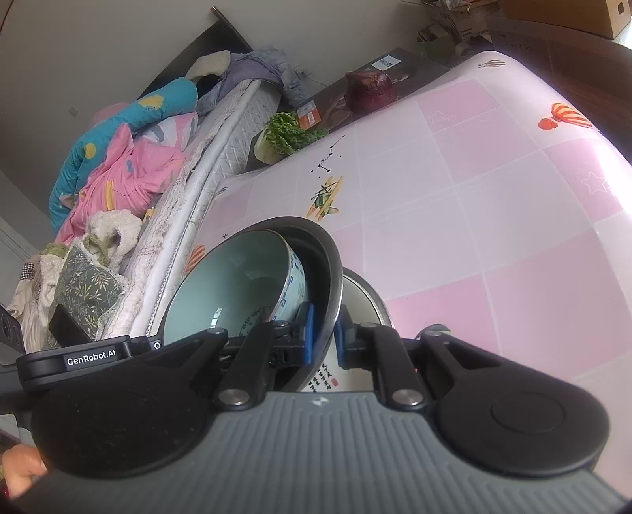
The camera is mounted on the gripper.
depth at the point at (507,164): 0.240 m
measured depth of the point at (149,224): 0.671 m
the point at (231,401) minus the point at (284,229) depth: -0.141 m
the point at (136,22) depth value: 1.246 m
